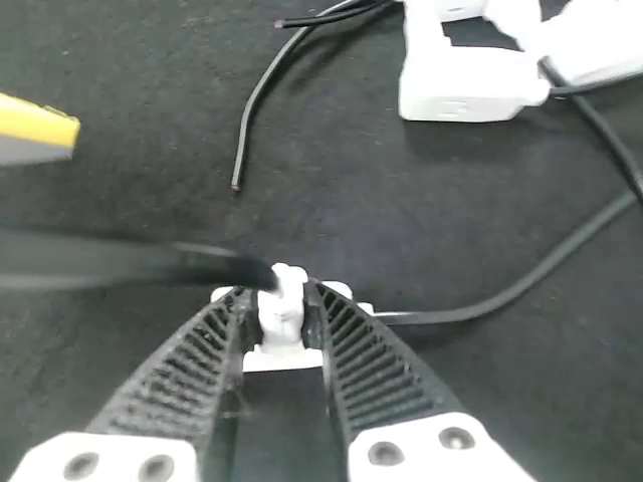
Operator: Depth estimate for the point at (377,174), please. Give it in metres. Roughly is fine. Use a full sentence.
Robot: The distance from the camera to the point at (377,174) is 0.20 m.
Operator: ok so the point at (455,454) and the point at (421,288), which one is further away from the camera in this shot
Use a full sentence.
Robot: Of the point at (455,454) and the point at (421,288), the one farther from the camera is the point at (421,288).
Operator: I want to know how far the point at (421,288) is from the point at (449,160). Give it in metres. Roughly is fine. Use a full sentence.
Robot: The straight-line distance between the point at (421,288) and the point at (449,160) is 0.06 m.
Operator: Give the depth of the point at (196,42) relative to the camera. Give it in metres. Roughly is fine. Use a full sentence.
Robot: The estimated depth of the point at (196,42) from the camera is 0.22 m.
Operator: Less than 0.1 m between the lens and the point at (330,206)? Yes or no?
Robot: no
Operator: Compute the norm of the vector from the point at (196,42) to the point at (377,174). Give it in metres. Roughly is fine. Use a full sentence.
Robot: The distance separating the point at (196,42) and the point at (377,174) is roughly 0.11 m.
